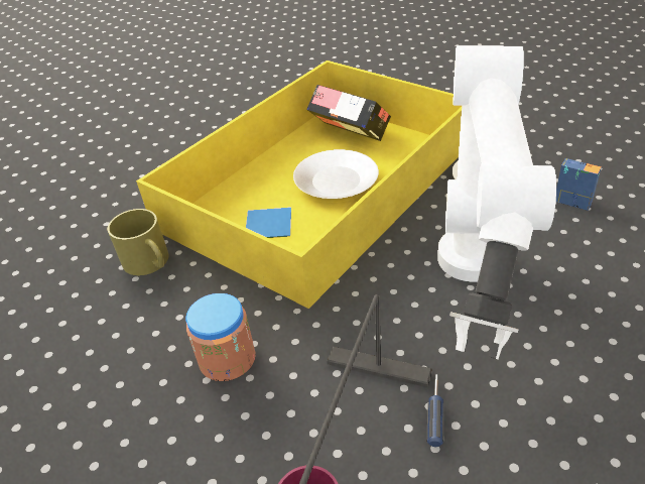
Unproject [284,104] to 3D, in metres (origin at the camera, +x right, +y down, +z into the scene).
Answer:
(-0.088, -0.322, 1.422)

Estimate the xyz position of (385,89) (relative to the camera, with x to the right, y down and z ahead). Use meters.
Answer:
(0.150, -0.363, 1.432)

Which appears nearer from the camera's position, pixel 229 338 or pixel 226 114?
pixel 229 338

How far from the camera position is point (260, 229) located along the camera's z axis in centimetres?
120.5

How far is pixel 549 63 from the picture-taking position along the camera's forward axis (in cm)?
167.1

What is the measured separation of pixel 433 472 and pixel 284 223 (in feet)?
1.911

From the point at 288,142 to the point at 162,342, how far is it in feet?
2.033

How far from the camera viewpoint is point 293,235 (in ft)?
3.896

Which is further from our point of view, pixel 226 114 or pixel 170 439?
pixel 226 114

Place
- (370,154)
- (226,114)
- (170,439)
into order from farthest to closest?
(226,114)
(370,154)
(170,439)

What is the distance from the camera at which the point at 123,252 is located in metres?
1.107

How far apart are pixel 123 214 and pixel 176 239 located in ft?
0.367

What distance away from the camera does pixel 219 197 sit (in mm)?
1303

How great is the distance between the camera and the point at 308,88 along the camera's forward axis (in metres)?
1.474

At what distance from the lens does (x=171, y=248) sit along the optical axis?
119.2cm

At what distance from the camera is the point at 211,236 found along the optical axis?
3.633ft

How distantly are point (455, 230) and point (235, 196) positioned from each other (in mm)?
510

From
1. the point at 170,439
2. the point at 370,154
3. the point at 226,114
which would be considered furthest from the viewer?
the point at 226,114

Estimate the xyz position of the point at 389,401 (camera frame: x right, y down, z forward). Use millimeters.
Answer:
(99, 235, 887)

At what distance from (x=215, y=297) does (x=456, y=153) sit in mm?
678

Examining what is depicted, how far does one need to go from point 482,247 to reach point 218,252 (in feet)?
1.564

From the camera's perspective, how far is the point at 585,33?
1801 millimetres
